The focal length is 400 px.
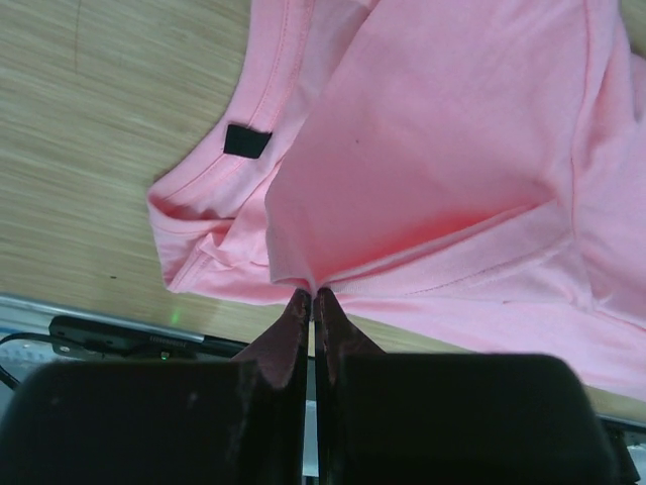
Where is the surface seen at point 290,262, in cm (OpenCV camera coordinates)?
(-1.3, 0.7, 15.6)

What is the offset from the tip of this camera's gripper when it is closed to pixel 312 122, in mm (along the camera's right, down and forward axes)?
(-2, -74, 33)

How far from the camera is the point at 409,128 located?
0.624ft

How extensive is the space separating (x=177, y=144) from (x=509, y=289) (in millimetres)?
216

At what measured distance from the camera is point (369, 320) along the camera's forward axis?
0.34 meters

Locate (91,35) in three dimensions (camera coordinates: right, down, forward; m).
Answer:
(-0.096, -0.086, 0.162)

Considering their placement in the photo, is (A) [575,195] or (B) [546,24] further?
(A) [575,195]

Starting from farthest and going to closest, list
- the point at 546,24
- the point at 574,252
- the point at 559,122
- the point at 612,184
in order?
the point at 574,252
the point at 612,184
the point at 559,122
the point at 546,24

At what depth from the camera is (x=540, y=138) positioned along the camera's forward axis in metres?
0.20

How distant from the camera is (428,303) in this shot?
0.31m

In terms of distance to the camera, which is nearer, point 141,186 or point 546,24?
point 546,24

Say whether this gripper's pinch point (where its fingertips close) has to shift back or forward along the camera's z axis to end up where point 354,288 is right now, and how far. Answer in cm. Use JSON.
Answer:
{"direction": "forward", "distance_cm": 3.4}

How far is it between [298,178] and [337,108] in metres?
0.04

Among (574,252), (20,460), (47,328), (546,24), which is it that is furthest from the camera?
(47,328)

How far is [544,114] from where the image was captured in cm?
18.6

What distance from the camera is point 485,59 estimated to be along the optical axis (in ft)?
0.55

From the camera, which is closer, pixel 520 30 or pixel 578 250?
pixel 520 30

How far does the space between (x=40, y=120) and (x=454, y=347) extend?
0.36m

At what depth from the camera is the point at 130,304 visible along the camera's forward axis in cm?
33.1

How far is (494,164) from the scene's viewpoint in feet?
0.67

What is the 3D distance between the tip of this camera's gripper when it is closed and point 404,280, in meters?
0.06

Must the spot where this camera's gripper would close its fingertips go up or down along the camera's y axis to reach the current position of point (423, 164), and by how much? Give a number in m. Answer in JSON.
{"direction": "up", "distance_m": 0.059}

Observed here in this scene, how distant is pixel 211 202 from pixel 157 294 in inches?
4.94

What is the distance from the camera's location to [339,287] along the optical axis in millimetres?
176

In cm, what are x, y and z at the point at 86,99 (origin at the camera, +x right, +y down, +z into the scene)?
(-11.2, -6.8, 18.4)

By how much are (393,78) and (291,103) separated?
0.05 meters

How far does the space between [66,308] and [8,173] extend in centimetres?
15.8
